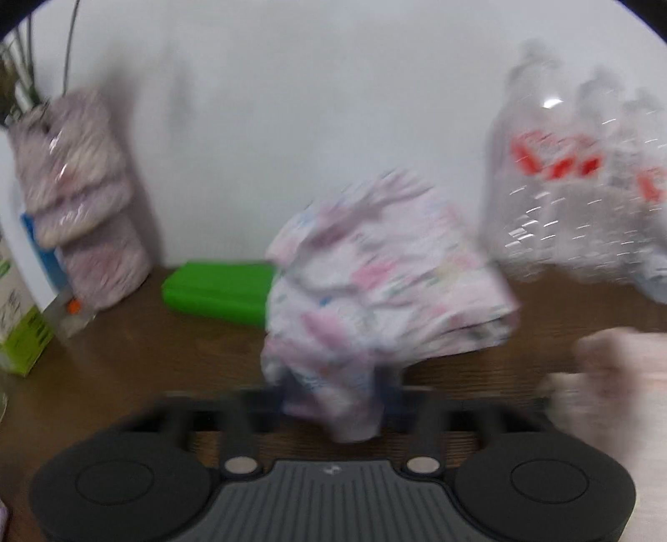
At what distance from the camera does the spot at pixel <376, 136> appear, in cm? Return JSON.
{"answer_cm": 25.7}
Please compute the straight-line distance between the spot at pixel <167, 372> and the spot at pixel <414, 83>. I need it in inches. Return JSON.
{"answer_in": 12.2}
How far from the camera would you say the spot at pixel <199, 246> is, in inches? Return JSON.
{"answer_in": 13.9}
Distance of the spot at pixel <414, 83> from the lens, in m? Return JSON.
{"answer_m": 0.219}
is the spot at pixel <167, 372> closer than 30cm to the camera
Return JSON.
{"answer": true}
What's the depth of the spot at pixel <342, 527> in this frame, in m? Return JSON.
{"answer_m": 0.040}
